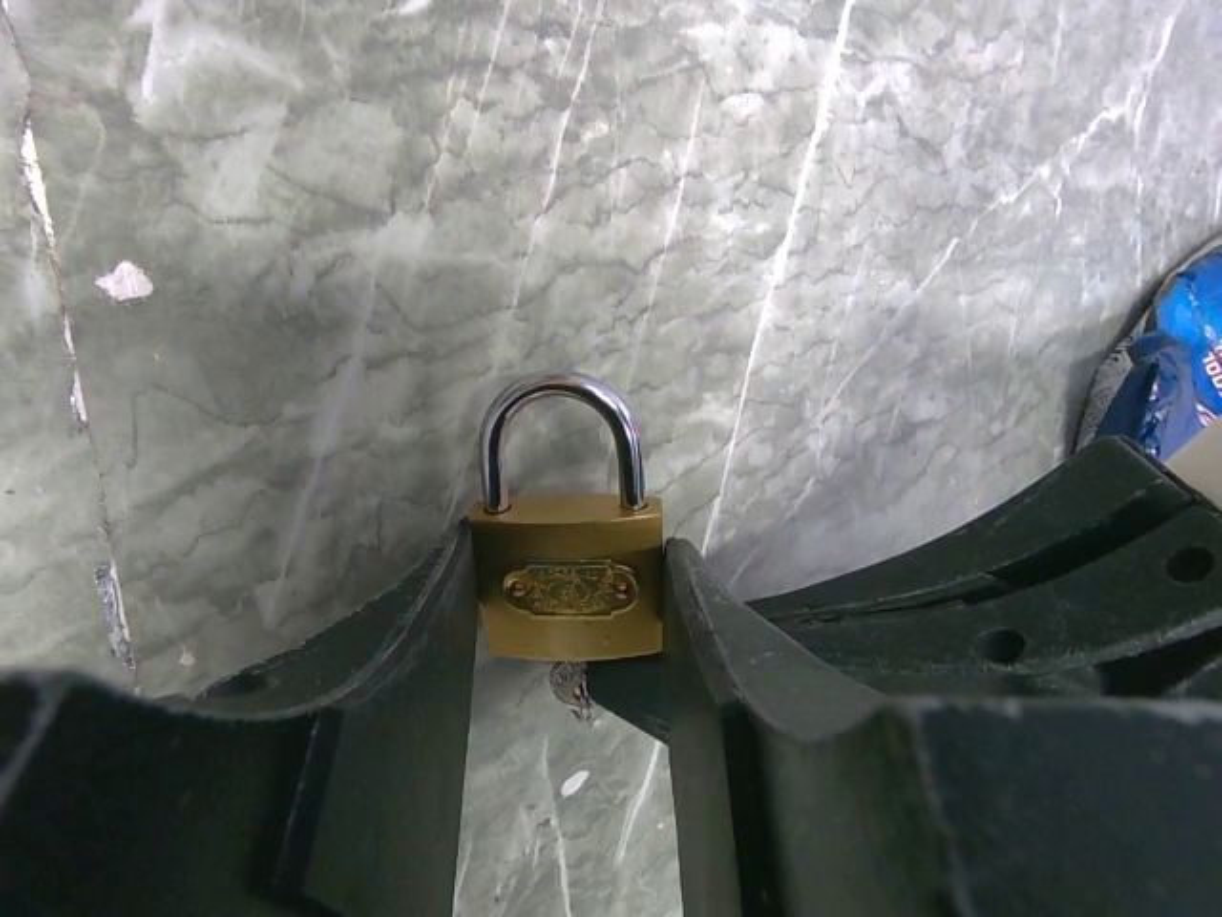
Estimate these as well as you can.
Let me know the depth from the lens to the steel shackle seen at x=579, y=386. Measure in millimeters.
135 millimeters
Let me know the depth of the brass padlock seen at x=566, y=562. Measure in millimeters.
142 millimeters
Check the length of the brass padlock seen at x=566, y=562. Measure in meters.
0.057 meters
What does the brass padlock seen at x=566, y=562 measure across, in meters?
0.036 meters
